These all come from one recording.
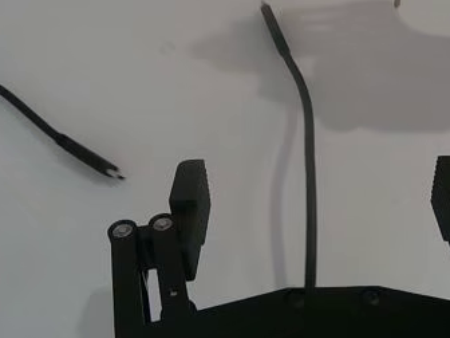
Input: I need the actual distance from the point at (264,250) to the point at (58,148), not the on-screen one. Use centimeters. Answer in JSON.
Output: {"estimate_cm": 12.4}
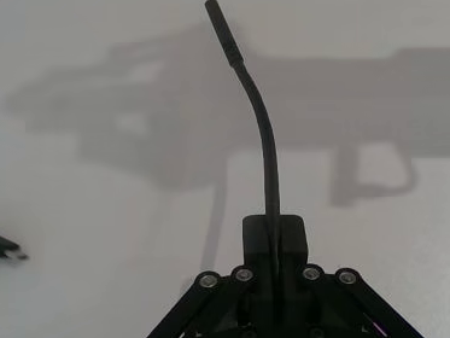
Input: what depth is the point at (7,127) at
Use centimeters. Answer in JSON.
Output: {"estimate_cm": 24.2}
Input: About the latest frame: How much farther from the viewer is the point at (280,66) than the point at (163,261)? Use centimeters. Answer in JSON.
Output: {"estimate_cm": 4.4}
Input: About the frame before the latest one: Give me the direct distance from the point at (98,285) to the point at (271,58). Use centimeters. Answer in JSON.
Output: {"estimate_cm": 15.1}
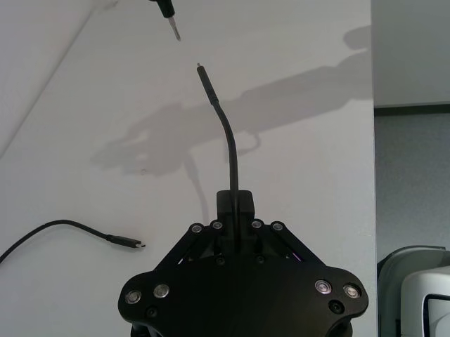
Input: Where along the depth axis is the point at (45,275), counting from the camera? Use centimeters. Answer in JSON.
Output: {"estimate_cm": 27.7}
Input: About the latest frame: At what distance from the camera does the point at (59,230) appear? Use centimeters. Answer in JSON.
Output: {"estimate_cm": 30.0}
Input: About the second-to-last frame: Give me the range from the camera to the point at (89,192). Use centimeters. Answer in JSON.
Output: {"estimate_cm": 22.3}
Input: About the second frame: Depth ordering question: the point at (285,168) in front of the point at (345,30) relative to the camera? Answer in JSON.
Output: {"estimate": true}
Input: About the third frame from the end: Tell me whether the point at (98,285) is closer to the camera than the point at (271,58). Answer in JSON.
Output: {"estimate": true}
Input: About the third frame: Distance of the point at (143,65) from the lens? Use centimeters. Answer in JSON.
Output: {"estimate_cm": 41.0}
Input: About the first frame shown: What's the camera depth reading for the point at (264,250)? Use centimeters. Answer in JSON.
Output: {"estimate_cm": 24.8}
